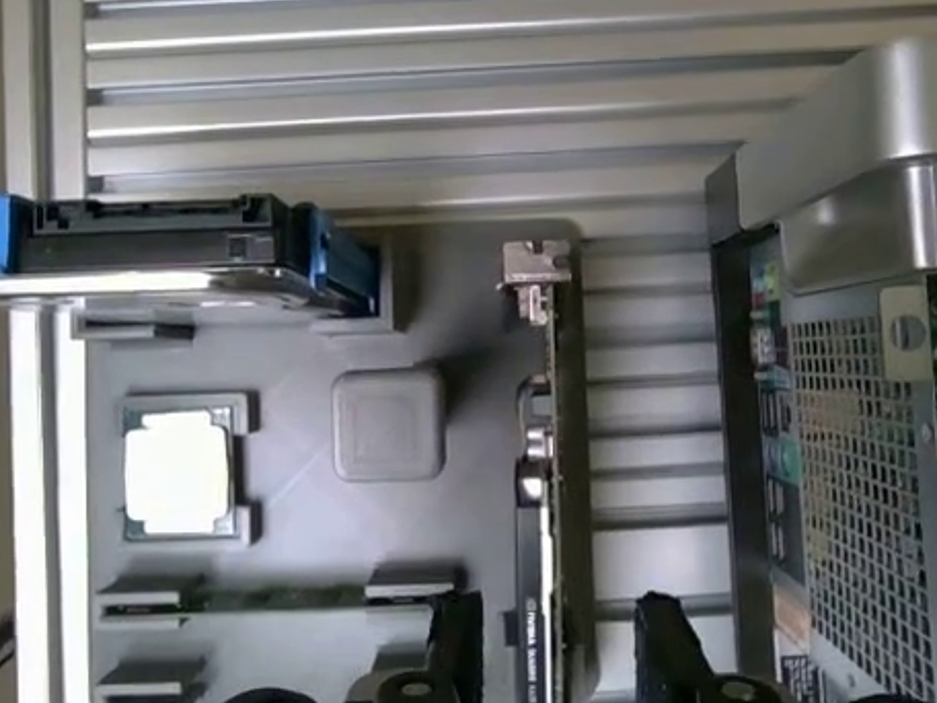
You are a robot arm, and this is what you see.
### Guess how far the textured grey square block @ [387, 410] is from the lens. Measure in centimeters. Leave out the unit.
21.1

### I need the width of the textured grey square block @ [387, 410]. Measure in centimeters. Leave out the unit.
2.9

